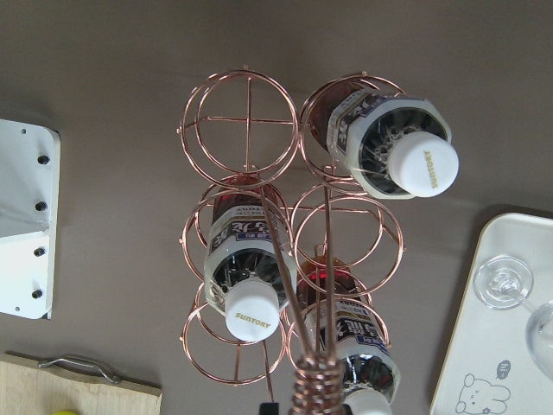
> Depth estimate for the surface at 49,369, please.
22 inches, roughly.
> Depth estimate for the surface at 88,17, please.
18 inches, roughly.
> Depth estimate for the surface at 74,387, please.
22 inches, roughly.
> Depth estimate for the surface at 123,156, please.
20 inches, roughly.
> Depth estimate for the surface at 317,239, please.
20 inches, roughly.
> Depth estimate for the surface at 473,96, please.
18 inches, roughly.
